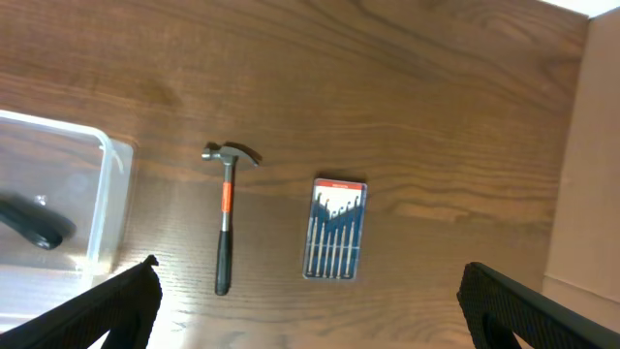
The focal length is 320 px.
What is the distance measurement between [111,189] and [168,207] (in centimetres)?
6.6

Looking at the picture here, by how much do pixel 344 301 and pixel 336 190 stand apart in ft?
0.507

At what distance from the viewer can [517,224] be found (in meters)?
0.478

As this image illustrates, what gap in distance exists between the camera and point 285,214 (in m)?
0.408

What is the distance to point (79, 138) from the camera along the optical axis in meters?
0.358

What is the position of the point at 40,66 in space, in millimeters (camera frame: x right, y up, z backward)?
(-298, 119, -348)

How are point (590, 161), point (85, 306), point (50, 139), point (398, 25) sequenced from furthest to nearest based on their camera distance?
point (590, 161), point (398, 25), point (50, 139), point (85, 306)

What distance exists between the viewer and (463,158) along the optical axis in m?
0.455

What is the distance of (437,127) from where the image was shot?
0.445 metres

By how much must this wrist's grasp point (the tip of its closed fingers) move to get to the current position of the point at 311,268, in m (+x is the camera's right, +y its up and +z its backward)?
(0.006, -0.090, -0.317)

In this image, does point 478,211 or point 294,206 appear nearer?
point 294,206

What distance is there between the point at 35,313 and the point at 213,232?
217mm

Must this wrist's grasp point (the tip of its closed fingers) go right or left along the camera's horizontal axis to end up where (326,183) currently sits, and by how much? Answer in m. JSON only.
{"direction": "right", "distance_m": 0.026}

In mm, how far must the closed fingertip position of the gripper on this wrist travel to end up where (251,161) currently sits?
310

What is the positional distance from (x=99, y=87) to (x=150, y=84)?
0.056 metres

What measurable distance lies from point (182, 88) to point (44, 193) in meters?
0.196

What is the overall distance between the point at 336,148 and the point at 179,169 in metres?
0.199

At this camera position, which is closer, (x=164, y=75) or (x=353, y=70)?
(x=164, y=75)

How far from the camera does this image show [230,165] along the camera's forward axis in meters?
0.381

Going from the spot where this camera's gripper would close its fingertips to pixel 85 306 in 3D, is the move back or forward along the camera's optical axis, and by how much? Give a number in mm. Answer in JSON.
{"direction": "back", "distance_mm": 26}

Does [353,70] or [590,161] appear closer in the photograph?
[353,70]

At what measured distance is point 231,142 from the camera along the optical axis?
1.284 feet

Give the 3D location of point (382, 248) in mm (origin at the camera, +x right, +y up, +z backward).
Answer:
(104, -105, -436)

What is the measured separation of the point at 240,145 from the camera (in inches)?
15.50

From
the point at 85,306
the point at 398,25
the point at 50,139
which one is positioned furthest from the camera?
the point at 398,25

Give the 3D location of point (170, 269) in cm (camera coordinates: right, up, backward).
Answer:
(-16.7, -11.8, -38.4)

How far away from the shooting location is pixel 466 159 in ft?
1.496
